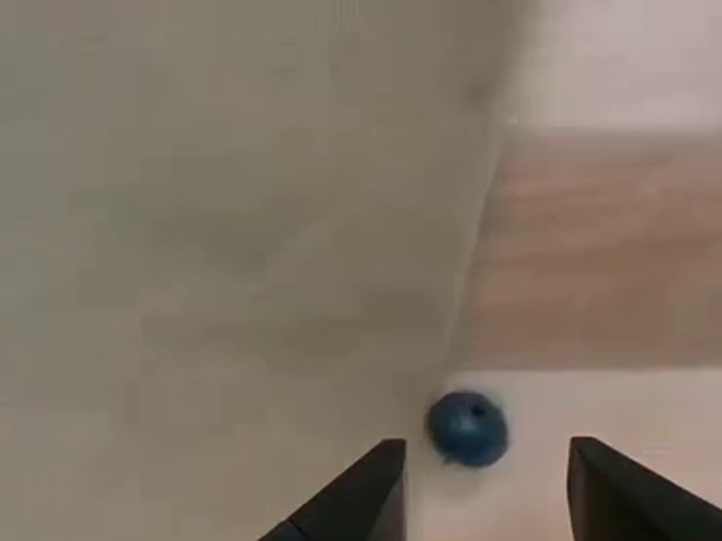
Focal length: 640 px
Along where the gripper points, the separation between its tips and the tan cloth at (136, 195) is 1 cm.
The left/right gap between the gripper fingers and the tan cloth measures 6 cm to the left.
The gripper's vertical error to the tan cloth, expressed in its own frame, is 4 cm up.
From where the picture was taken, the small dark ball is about 12 cm away.
